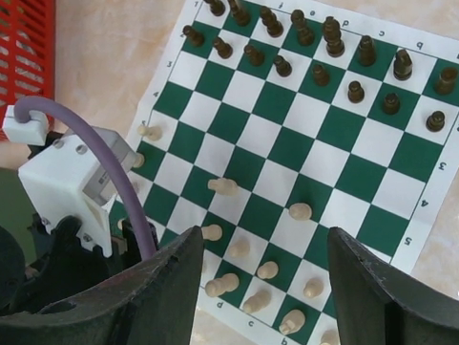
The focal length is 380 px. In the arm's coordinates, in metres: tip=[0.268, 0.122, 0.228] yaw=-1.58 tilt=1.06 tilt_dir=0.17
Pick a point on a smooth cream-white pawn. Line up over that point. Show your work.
Smooth cream-white pawn: at (301, 210)
Where the gripper would land: (338, 240)
Error right in the image ≈ -0.029 m
Error up in the image ≈ 0.027 m
Image right, in the arm's axes = (cos(yaw), sin(yaw)) = (cos(-1.58), sin(-1.58)) = (-0.009, -1.000)
Image up, in the arm's axes = (-sin(yaw), cos(yaw)) = (1.000, -0.009)
Move = error right × image right + error up × image up = -0.029 × (-0.009, -1.000) + 0.027 × (1.000, -0.009) = (0.027, 0.029) m
New position = tip + move = (0.268, 0.122) + (0.027, 0.029) = (0.295, 0.151) m
Length of the move = √(0.027² + 0.029²) = 0.040 m
Lined up to begin with (within 0.02 m)? 0.040 ≥ 0.02, so no
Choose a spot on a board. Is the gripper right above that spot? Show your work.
Board: at (373, 174)
Where the gripper would land: (338, 240)
Error right in the image ≈ 0.034 m
Error up in the image ≈ 0.061 m
Image right, in the arm's axes = (cos(yaw), sin(yaw)) = (cos(-1.58), sin(-1.58)) = (-0.009, -1.000)
Image up, in the arm's axes = (-sin(yaw), cos(yaw)) = (1.000, -0.009)
Move = error right × image right + error up × image up = 0.034 × (-0.009, -1.000) + 0.061 × (1.000, -0.009) = (0.061, -0.035) m
New position = tip + move = (0.268, 0.122) + (0.061, -0.035) = (0.329, 0.087) m
Length of the move = √(0.061² + (-0.035)²) = 0.070 m
Lined up (within 0.02 m)? 0.070 ≥ 0.02, so no
